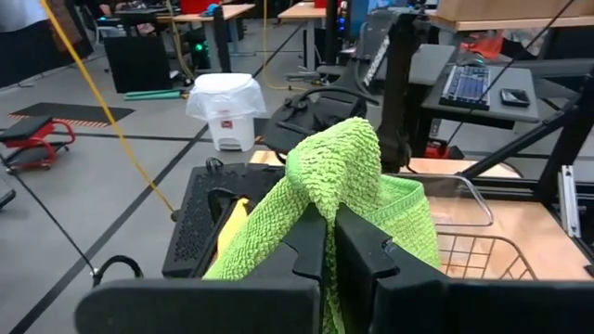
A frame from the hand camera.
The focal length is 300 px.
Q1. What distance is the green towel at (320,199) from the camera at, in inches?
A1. Approx. 3.9 in

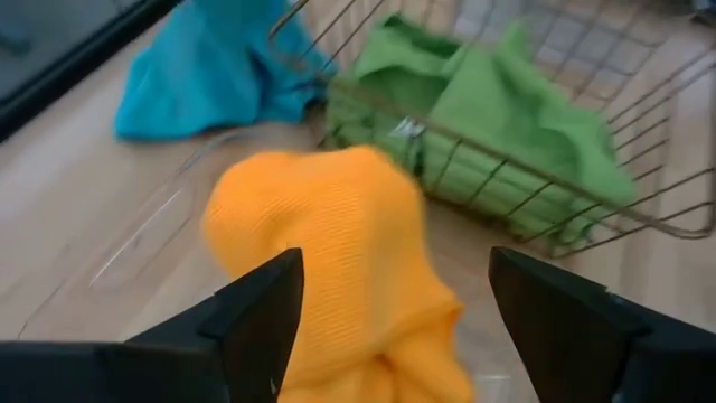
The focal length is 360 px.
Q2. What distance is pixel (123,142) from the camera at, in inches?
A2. Approx. 13.0 in

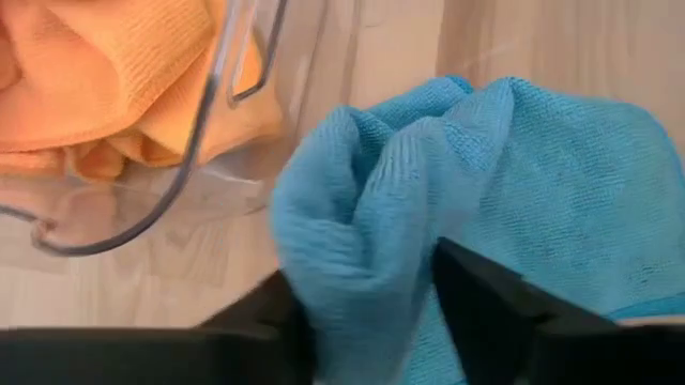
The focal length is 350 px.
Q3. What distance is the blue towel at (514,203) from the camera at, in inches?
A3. Approx. 5.8 in

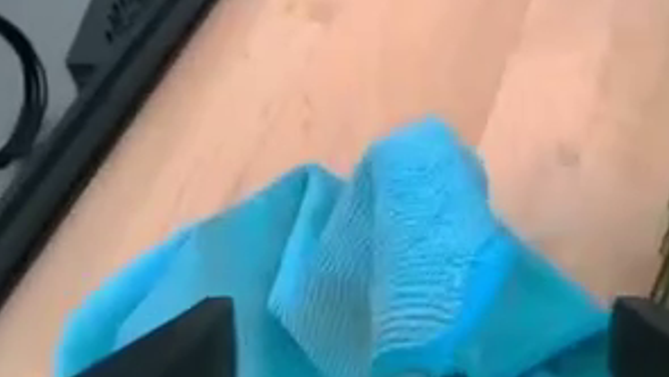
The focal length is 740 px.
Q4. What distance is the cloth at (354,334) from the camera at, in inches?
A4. Approx. 9.5 in

